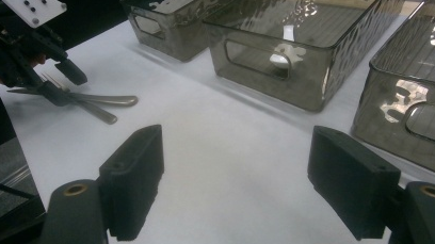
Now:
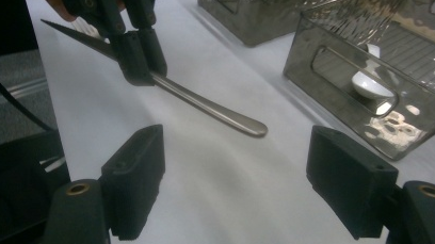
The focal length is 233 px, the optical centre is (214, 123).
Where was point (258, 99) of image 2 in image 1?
[197, 101]
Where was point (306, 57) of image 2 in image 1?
[222, 53]
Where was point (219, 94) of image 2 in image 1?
[164, 107]
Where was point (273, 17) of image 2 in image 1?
[195, 31]
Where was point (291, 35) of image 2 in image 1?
hidden
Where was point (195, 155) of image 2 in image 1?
hidden
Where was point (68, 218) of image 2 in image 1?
on the gripper
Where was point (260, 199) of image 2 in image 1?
[206, 179]
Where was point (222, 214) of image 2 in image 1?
[175, 201]
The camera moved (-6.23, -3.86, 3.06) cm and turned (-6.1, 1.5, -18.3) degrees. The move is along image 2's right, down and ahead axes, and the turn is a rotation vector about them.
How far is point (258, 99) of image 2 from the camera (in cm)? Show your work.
Match in image 1: (197, 101)
Lens distortion: small
With the camera's turn undone = (197, 101) rotated by (6.1, -1.5, 18.3) degrees = (203, 71)
Shift in x = 203 - 258 = -55 px
Pixels from centre = 203 - 214 = -11 px
Depth = (focal length * move right - pixels from centre * move ahead) / shift = (233 * (-6.23) - (-11) * 3.06) / (-55) = (-1451.59 - (-33.66)) / (-55) = -1417.93 / (-55) = 25.8 cm
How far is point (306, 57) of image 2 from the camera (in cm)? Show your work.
Match in image 1: (222, 53)
Lens distortion: small
With the camera's turn undone = (222, 53) rotated by (6.1, -1.5, 18.3) degrees = (243, 31)
Shift in x = 243 - 306 = -63 px
Pixels from centre = 243 - 214 = 29 px
Depth = (focal length * move right - pixels from centre * move ahead) / shift = (233 * (-6.23) - 29 * 3.06) / (-63) = (-1451.59 - 88.74) / (-63) = -1540.33 / (-63) = 24.4 cm
